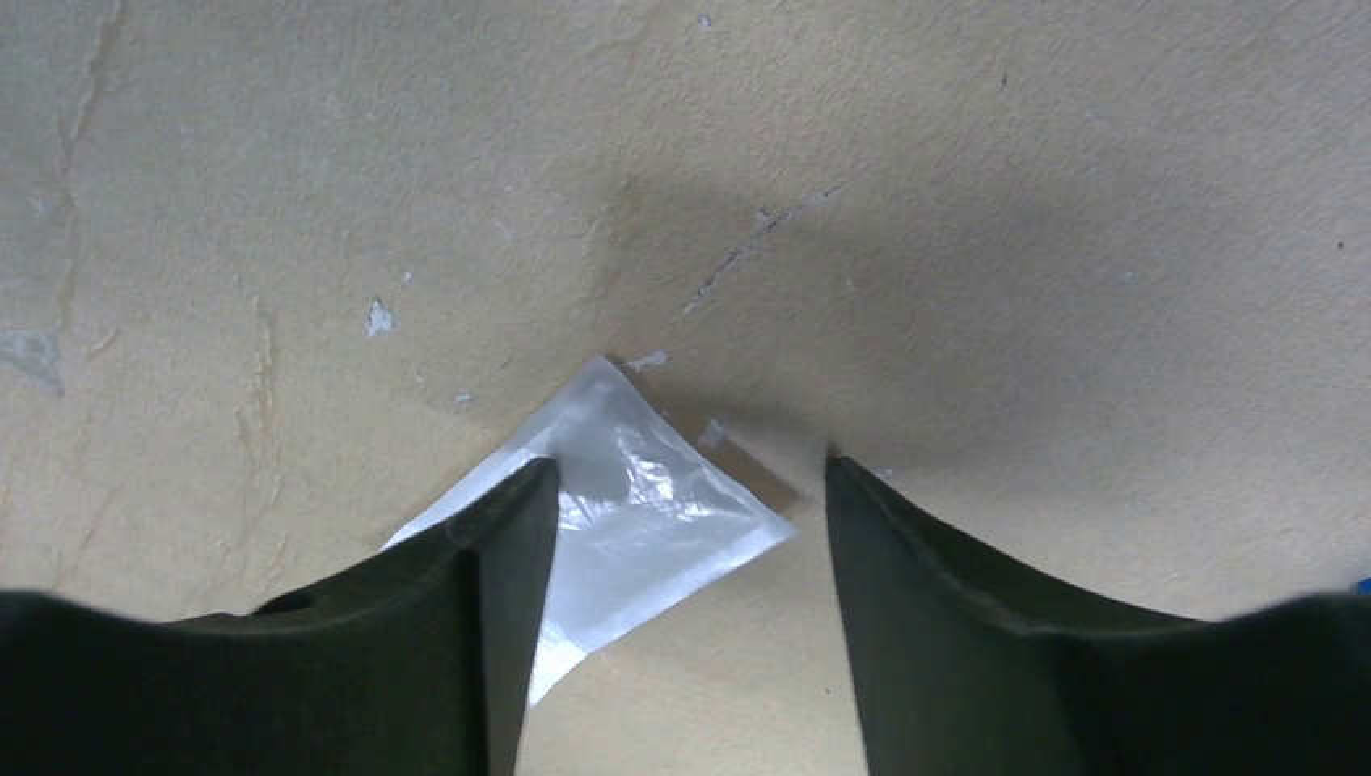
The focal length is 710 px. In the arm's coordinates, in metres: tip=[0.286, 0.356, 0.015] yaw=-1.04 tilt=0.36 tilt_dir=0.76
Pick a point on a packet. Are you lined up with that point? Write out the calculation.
Packet: at (647, 518)
Going straight down, the gripper lands at: (692, 458)
Error right in the image ~ -0.010 m
Error up in the image ~ -0.017 m
Image right, in the arm's axes = (cos(yaw), sin(yaw)) = (cos(-1.04), sin(-1.04)) = (0.506, -0.862)
Image up, in the arm's axes = (-sin(yaw), cos(yaw)) = (0.862, 0.506)
Move = error right * image right + error up * image up = -0.010 * (0.506, -0.862) + (-0.017) * (0.862, 0.506) = (-0.020, 0.000) m
Target = tip + move = (0.286, 0.356) + (-0.020, 0.000) = (0.266, 0.356) m
Distance to move = sqrt((-0.020)**2 + 0.000**2) = 0.02000 m
Lined up (within 0.02 m)? 0.02000 >= 0.02, so no
